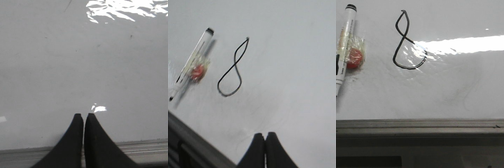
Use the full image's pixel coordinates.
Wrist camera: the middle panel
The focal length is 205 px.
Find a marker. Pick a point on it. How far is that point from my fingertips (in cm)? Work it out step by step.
Where the fingertips would meet: pixel (266, 147), depth ≈ 11.7 cm
Marker: pixel (191, 63), depth ≈ 37.6 cm
Forward = object depth - fingertip depth = 37.6 - 11.7 = 25.9 cm
Right of the fingertips ≈ -13.5 cm
Down from the fingertips ≈ -8.2 cm
Straight-line distance = sqrt(forward^2 + right^2 + down^2) = sqrt(25.9^2 + (-13.5)^2 + (-8.2)^2) = 30.3 cm
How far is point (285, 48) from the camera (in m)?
0.290
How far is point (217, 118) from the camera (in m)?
0.311
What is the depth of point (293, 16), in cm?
30.6
